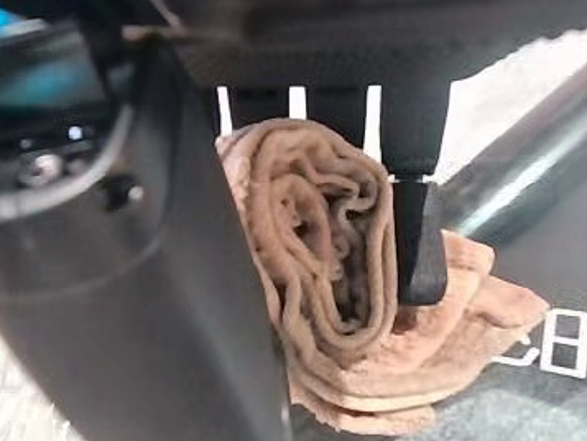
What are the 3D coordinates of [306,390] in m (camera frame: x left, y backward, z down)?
(-0.003, -0.099, 0.034)

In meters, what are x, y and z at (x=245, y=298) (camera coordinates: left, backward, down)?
(0.007, -0.071, 0.011)

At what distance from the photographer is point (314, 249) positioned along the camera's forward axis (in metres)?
0.09

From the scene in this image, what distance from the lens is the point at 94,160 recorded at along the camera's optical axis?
0.05 metres

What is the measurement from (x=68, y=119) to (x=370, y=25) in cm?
3.4

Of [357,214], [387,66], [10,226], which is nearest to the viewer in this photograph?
[10,226]

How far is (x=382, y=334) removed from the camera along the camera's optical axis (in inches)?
3.85

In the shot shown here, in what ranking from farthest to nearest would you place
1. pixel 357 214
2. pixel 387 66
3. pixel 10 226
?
pixel 357 214, pixel 387 66, pixel 10 226

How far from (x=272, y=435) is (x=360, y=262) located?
0.120 feet

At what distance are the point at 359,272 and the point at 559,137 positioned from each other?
0.393 feet

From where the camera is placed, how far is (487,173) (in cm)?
17.9

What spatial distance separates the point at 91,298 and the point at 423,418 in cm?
8.2

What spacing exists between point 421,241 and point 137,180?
7.8 cm

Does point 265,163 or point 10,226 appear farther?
point 265,163

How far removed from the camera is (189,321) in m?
0.06

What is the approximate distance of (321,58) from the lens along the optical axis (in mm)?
72

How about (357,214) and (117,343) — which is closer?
(117,343)

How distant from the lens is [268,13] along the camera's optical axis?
5.3cm

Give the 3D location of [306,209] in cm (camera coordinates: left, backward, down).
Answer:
(-0.3, -9.4, -0.2)

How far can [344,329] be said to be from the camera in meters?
0.10

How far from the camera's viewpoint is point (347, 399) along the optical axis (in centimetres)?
10.0

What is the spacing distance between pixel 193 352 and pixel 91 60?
0.04 metres

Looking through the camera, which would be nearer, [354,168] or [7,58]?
[7,58]
